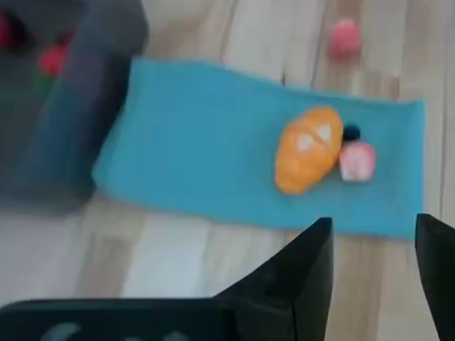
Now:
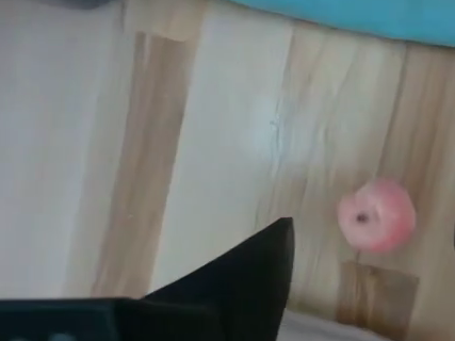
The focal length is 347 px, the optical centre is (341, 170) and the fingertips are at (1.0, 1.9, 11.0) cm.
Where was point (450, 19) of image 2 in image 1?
[309, 217]
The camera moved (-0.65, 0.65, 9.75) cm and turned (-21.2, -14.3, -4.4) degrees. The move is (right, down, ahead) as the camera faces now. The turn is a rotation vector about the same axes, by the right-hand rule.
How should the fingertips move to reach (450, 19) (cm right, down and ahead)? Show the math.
Match in image 1: (309, 217)
Lens distortion: small
Corrected for the turn = (309, 217) rotated by (21.2, 14.3, 4.4) degrees = (399, 87)
Shift in y = 87 - 19 = 68 px
Pixels from centre = 87 - 170 = -83 px
Depth = (focal length × move down - pixels from centre × move ahead) / shift = (347 × 0.65 - (-83) × 9.75) / 68 = (225.55 - (-809.25)) / 68 = 1034.8 / 68 = 15.2 cm
Right of the camera = (x - centre x) × depth / focal length = (450 - 341) × 15.2 / 347 = 4.8 cm
Down from the camera = (y - centre y) × depth / focal length = (19 - 170) × 15.2 / 347 = -6.6 cm
From the fingertips = (right, down, depth) - fingertips = (4.8, -6.6, 15.2) - (1.0, 1.9, 11.0) = (3.8, -8.5, 4.2) cm
Between the fingers? no
